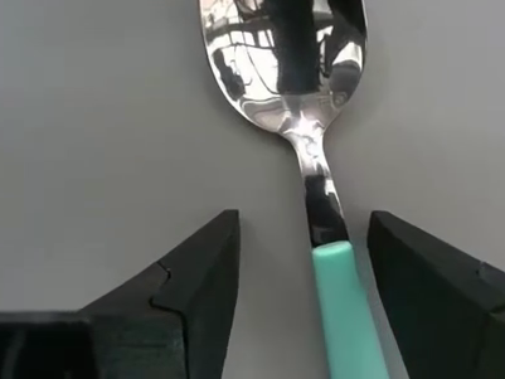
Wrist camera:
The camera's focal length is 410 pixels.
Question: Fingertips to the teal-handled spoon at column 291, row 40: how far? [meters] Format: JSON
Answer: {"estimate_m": 0.049}

